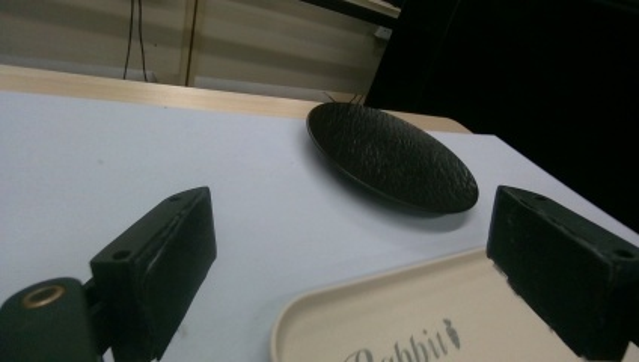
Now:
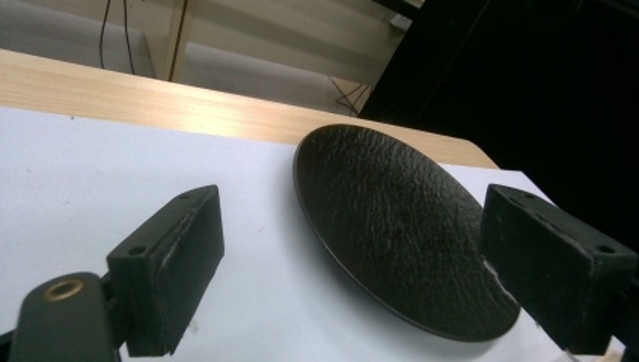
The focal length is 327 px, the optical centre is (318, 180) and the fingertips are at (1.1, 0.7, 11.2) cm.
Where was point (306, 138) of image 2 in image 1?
[311, 111]
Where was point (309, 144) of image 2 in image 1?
[314, 113]
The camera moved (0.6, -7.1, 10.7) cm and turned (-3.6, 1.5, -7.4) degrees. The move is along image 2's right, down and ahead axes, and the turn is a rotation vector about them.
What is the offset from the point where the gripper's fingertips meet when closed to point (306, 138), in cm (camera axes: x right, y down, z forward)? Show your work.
Match in image 1: (311, 111)
Lens distortion: small
With the camera's turn undone = (311, 111) rotated by (3.6, -1.5, 7.4) degrees = (313, 88)
Parallax in y = 88 - 138 = -50 px
Pixels from centre = 88 - 180 = -92 px
Depth = (focal length * move down - pixels from centre * move ahead) / parallax = (327 * (-7.1) - (-92) * 10.7) / (-50) = (-2321.7 - (-984.4)) / (-50) = -1337.3 / (-50) = 26.7 cm
Right of the camera = (x - centre x) * depth / focal length = (306 - 318) * 26.7 / 327 = -1.0 cm
Down from the camera = (y - centre y) * depth / focal length = (138 - 180) * 26.7 / 327 = -3.4 cm
Offset = (right, down, depth) - fingertips = (-1.0, -3.4, 26.7) - (1.1, 0.7, 11.2) = (-2.1, -4.1, 15.5) cm
Would the fingertips close on that exact spot? no
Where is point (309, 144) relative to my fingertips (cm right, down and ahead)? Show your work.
Match in image 1: (314, 113)
Lens distortion: small
With the camera's turn undone = (314, 113) rotated by (3.6, -1.5, 7.4) degrees = (315, 91)
Parallax in y = 91 - 144 = -53 px
Pixels from centre = 91 - 180 = -89 px
Depth = (focal length * move down - pixels from centre * move ahead) / parallax = (327 * (-7.1) - (-89) * 10.7) / (-53) = (-2321.7 - (-952.3)) / (-53) = -1369.4 / (-53) = 25.8 cm
Right of the camera = (x - centre x) * depth / focal length = (309 - 318) * 25.8 / 327 = -0.7 cm
Down from the camera = (y - centre y) * depth / focal length = (144 - 180) * 25.8 / 327 = -2.8 cm
Offset = (right, down, depth) - fingertips = (-0.7, -2.8, 25.8) - (1.1, 0.7, 11.2) = (-1.8, -3.5, 14.6) cm
Would the fingertips close on that exact spot? no
